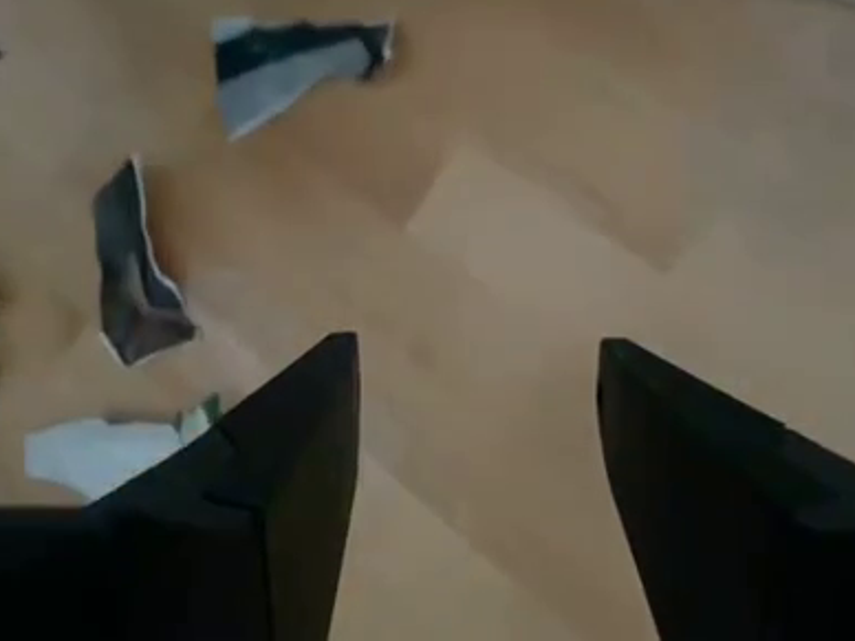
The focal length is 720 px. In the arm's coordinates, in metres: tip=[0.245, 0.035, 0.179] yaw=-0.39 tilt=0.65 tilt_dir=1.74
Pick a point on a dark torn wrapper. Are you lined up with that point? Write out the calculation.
Dark torn wrapper: pixel (146, 324)
Spot straight below the gripper: (611, 374)
Offset right in the image ≈ -0.217 m
Offset up in the image ≈ 0.022 m
Image right, in the arm's axes = (cos(yaw), sin(yaw)) = (cos(-0.39), sin(-0.39)) = (0.925, -0.380)
Image up, in the arm's axes = (-sin(yaw), cos(yaw)) = (0.380, 0.925)
Move = offset right × image right + offset up × image up = -0.217 × (0.925, -0.380) + 0.022 × (0.380, 0.925) = (-0.192, 0.103) m
Goal = tip + move = (0.245, 0.035) + (-0.192, 0.103) = (0.053, 0.138) m
Length of the move = √((-0.192)² + 0.103²) = 0.218 m
Lined up (within 0.02 m)? 0.218 ≥ 0.02, so no
